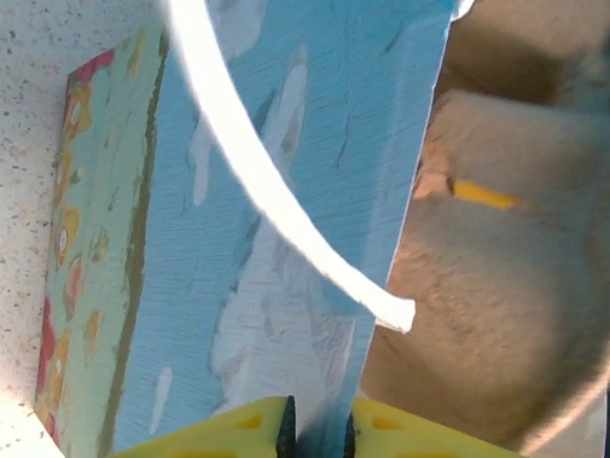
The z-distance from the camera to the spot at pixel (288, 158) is one hundred twelve millimetres.
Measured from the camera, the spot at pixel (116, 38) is three hundred forty-two millimetres away.
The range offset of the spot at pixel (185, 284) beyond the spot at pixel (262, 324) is thirty-three millimetres.
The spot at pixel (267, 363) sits one hundred eight millimetres from the camera.
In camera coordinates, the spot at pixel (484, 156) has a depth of one hundred thirty-two millimetres.
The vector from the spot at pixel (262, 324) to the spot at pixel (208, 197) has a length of forty-six millimetres.
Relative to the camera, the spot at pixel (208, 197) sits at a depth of one hundred thirty-nine millimetres.
